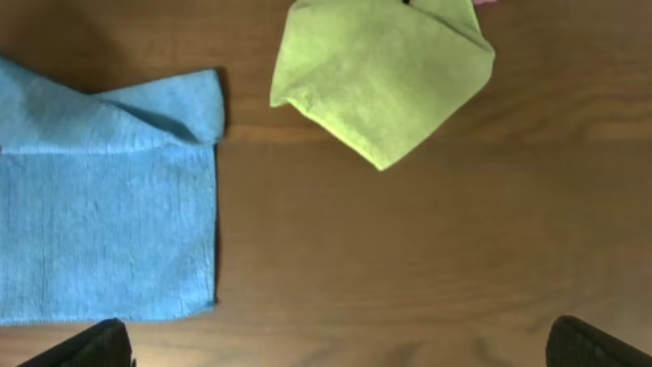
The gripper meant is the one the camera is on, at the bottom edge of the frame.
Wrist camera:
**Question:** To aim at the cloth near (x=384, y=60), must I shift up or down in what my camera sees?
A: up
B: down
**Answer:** A

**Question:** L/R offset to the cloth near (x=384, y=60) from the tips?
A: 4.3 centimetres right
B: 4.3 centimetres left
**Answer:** A

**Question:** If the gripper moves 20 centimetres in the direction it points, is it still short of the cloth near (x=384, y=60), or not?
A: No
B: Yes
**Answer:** B

